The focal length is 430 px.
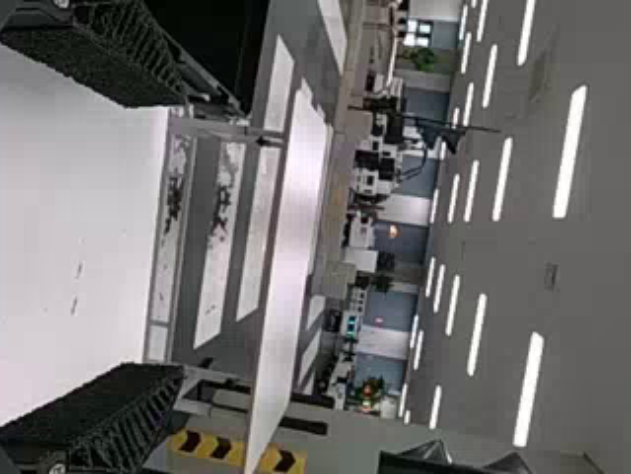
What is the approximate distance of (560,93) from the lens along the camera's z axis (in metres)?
4.517

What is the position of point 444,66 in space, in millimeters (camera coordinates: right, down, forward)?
(4002, -5281, 12895)

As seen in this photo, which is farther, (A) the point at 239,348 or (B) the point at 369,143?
(B) the point at 369,143

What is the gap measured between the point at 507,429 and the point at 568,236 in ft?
7.468

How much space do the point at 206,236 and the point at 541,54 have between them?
16.950ft

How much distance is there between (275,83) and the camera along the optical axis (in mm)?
3411

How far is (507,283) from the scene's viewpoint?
5.383 meters

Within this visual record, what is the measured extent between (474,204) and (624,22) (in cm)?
511.1

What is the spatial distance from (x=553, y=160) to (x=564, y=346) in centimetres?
207.6

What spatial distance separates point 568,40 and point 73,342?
5607 mm

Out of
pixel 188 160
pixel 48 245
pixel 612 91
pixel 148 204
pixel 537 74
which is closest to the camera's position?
pixel 48 245

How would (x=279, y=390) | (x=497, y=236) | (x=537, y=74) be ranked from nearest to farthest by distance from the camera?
1. (x=279, y=390)
2. (x=537, y=74)
3. (x=497, y=236)

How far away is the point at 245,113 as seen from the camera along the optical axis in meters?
0.430

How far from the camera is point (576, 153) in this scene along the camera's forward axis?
12.730 feet

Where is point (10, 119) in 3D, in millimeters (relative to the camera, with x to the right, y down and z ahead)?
(-239, -93, 353)

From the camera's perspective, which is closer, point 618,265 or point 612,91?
point 618,265

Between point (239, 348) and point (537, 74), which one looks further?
point (537, 74)

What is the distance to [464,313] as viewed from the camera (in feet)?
24.980

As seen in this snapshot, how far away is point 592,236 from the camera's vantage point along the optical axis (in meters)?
3.322

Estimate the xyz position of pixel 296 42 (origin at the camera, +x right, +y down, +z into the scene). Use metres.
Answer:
(-0.163, -1.762, 3.878)

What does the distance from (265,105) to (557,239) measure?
3.033m

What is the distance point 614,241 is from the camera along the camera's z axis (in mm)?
2970

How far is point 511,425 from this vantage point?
4.432m
